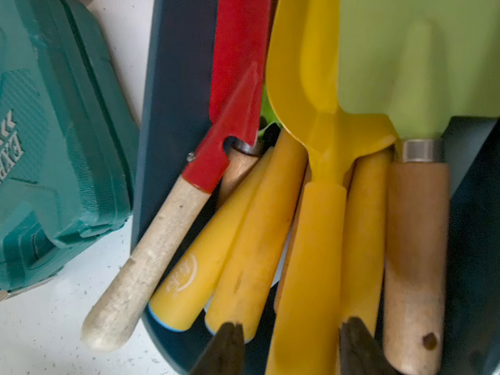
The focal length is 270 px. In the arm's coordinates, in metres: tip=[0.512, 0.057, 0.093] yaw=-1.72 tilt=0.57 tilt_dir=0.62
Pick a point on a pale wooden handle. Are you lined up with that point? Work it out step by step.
Pale wooden handle: pixel (114, 315)
Spot straight below the gripper: (286, 338)
Offset right in the image ≈ -0.092 m
Offset up in the image ≈ -0.014 m (measured parallel to the ground, though from here the point appears above the landing spot)
Image right, in the arm's axes = (cos(yaw), sin(yaw)) = (cos(-1.72), sin(-1.72)) = (-0.149, -0.989)
Image up, in the arm's axes = (-sin(yaw), cos(yaw)) = (0.989, -0.149)
Move = offset right × image right + offset up × image up = -0.092 × (-0.149, -0.989) + (-0.014) × (0.989, -0.149) = (0.000, 0.093) m
New position = tip + move = (0.512, 0.057) + (0.000, 0.093) = (0.512, 0.150) m
Length of the move = √(0.000² + 0.093²) = 0.093 m
Lined up (within 0.02 m)? 0.093 ≥ 0.02, so no
